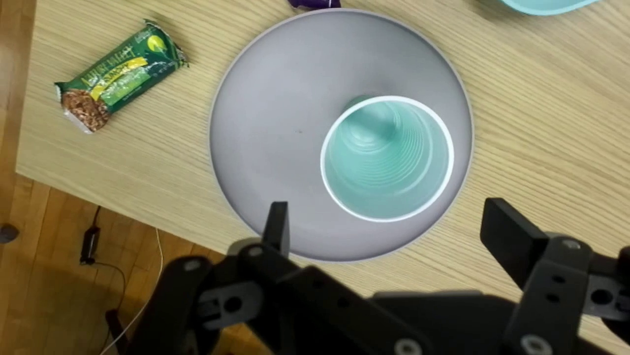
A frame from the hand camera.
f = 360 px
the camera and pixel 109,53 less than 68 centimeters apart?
yes

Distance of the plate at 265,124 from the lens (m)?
0.367

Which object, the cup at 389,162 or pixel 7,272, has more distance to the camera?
pixel 7,272

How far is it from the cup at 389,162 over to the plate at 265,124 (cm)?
13.0

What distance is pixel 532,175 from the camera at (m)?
0.375

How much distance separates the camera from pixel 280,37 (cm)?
33.0

